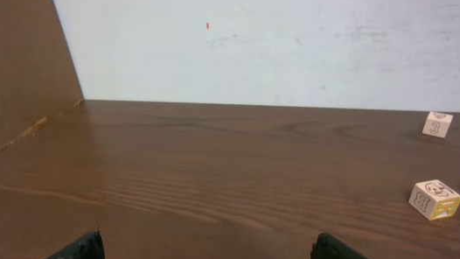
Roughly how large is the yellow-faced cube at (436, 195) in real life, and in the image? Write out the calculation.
Physical size ≈ 4.2 cm
Edge pixels: (423, 216), (445, 183)
Size in pixels = sqrt((445 - 423)^2 + (216 - 183)^2) = 40 px
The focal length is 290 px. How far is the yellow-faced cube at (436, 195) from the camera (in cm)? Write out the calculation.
Distance from the camera = focal length * physical size / size in pixels = 290 * 4.2 / 40 = 30.4 cm
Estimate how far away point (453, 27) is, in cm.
45.5
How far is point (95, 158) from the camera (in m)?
0.485
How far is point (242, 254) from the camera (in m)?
0.293
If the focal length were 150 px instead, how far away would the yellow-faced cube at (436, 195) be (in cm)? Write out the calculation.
Distance from the camera = focal length * physical size / size in pixels = 150 * 4.2 / 40 = 15.8 cm
